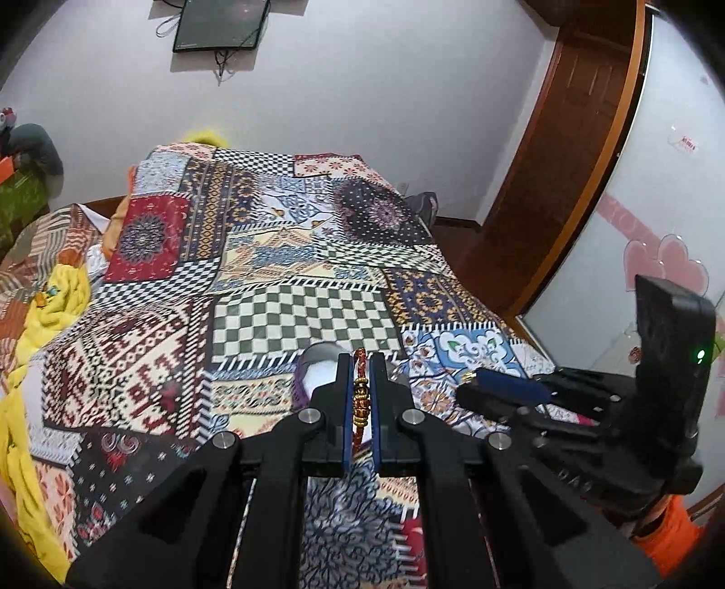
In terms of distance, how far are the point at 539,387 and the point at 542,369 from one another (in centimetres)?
25.6

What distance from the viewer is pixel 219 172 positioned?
54.6 cm

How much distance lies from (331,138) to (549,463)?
1549 millimetres

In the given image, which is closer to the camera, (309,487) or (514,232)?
(309,487)

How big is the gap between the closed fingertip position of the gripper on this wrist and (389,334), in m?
0.190

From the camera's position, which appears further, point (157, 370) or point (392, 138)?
point (392, 138)

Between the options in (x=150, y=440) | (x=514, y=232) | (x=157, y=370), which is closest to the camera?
(x=150, y=440)

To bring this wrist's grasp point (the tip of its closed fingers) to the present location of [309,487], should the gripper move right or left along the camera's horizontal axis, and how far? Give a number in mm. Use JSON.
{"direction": "left", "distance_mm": 39}

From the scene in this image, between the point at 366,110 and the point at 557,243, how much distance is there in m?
1.161

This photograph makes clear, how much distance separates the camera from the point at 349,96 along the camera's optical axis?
3.871 ft

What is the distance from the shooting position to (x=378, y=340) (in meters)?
0.306

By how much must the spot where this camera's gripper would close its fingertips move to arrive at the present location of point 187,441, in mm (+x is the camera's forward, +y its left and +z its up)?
(33, 138, -83)

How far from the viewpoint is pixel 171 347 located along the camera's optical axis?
221mm

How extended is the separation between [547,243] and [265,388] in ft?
6.088

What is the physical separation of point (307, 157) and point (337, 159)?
0.094 meters

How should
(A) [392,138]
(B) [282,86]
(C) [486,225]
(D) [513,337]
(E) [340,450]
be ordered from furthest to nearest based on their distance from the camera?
(C) [486,225]
(A) [392,138]
(B) [282,86]
(D) [513,337]
(E) [340,450]

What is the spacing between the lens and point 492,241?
6.556 feet

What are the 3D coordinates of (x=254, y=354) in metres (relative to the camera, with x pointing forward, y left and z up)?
(0.247, 0.103, -0.059)

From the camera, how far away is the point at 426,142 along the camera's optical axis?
152.8 centimetres

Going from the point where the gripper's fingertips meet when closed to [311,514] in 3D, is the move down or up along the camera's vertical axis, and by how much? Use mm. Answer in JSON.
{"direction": "down", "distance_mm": 127}

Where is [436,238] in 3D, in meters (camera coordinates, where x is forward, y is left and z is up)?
(1.936, -0.528, 0.384)

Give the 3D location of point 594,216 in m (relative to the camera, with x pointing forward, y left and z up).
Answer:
(0.829, -0.965, 0.315)

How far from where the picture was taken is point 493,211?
6.475ft

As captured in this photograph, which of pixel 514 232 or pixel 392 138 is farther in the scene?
pixel 514 232

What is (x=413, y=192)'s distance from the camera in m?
1.790

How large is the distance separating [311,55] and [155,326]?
4.492 ft

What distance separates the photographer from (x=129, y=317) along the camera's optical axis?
0.234 m
